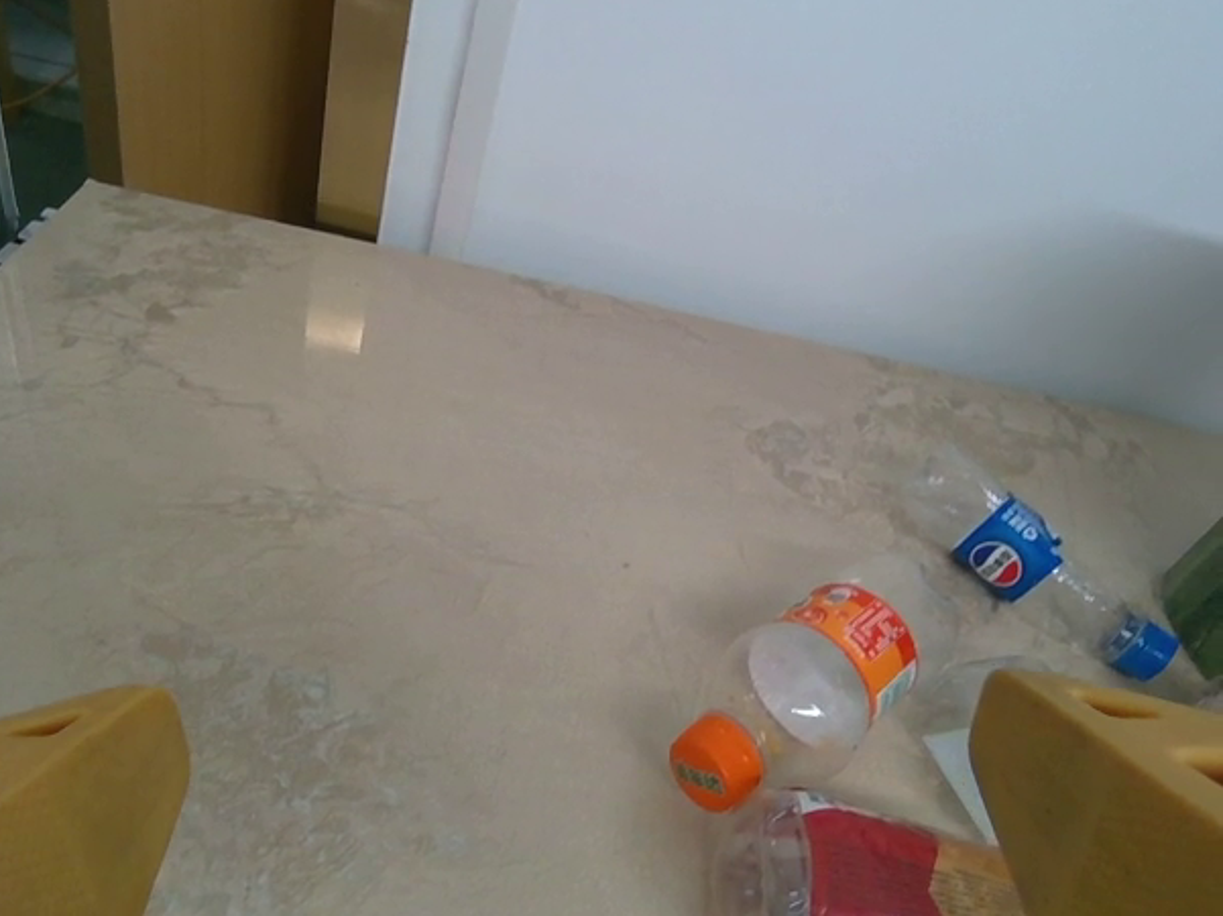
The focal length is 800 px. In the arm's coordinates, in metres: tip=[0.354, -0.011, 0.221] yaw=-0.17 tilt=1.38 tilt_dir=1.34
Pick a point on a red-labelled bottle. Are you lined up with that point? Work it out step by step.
Red-labelled bottle: pixel (847, 866)
Where the gripper would land if lowered straight down: below the picture
Gap right in the picture: about 0.131 m
Gap up in the picture: about 0.058 m
Picture right, in the arm's axes = (cos(yaw), sin(yaw)) = (cos(-0.17), sin(-0.17)) = (0.986, -0.169)
Picture up, in the arm's axes = (-sin(yaw), cos(yaw)) = (0.169, 0.986)
Move = gap right * picture right + gap up * picture up = 0.131 * (0.986, -0.169) + 0.058 * (0.169, 0.986) = (0.139, 0.035) m
Target = tip + move = (0.354, -0.011) + (0.139, 0.035) = (0.493, 0.024) m
Distance to move = sqrt(0.139^2 + 0.035^2) = 0.143 m
Lined up (within 0.02 m)? 0.143 >= 0.02, so no
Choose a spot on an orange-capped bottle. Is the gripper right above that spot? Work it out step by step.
Orange-capped bottle: pixel (817, 682)
Where the gripper would land if lowered straight down: below the picture
Gap right in the picture: about 0.143 m
Gap up in the picture: about 0.130 m
Picture right, in the arm's axes = (cos(yaw), sin(yaw)) = (cos(-0.17), sin(-0.17)) = (0.986, -0.169)
Picture up, in the arm's axes = (-sin(yaw), cos(yaw)) = (0.169, 0.986)
Move = gap right * picture right + gap up * picture up = 0.143 * (0.986, -0.169) + 0.130 * (0.169, 0.986) = (0.163, 0.104) m
Target = tip + move = (0.354, -0.011) + (0.163, 0.104) = (0.517, 0.093) m
Distance to move = sqrt(0.163^2 + 0.104^2) = 0.193 m
Lined up (within 0.02 m)? 0.193 >= 0.02, so no
